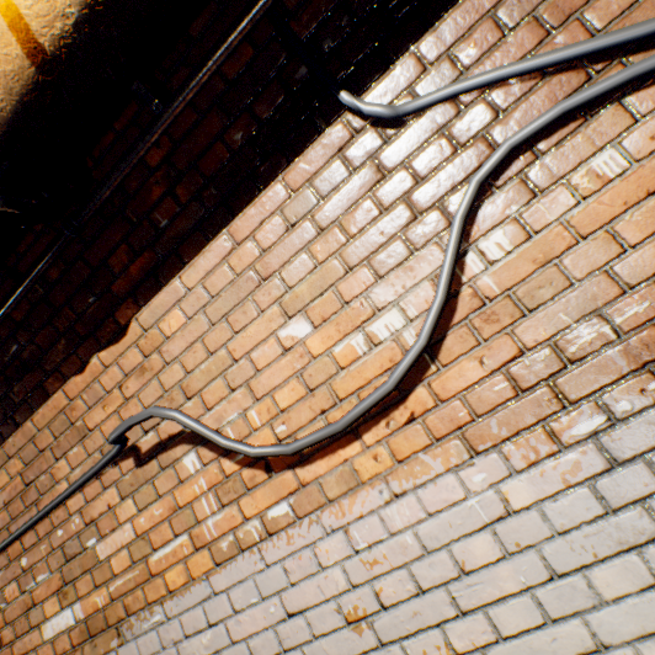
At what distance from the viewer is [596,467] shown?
1138 millimetres

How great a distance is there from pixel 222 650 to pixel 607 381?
176cm

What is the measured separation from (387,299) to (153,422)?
1.24m

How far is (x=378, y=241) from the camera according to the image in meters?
1.40

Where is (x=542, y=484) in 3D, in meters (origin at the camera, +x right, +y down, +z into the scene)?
(0.63, 0.45, 1.19)

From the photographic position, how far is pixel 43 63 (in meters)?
0.90

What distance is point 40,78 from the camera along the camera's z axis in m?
0.92

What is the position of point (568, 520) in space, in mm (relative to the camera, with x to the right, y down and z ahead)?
(681, 542, 1164)

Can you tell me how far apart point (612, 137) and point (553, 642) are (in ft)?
4.73

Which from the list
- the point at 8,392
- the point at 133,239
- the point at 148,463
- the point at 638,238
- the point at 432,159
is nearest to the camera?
the point at 638,238

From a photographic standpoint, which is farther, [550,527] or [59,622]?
[59,622]

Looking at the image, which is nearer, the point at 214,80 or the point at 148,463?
the point at 214,80

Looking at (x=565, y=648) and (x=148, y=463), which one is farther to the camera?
(x=148, y=463)

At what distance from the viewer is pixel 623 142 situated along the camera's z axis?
111 cm

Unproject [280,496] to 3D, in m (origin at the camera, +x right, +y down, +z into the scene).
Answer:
(-0.19, 0.65, 1.58)

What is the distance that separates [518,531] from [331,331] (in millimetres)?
850

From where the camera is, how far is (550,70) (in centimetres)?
117

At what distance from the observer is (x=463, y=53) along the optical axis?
123 centimetres

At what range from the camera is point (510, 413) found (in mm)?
1236

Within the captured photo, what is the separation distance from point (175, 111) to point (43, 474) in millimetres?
2070

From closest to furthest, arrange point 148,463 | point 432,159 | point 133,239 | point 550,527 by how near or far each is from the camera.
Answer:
point 550,527, point 432,159, point 133,239, point 148,463

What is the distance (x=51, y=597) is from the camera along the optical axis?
2.16 meters

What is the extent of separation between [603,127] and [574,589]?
4.31 ft
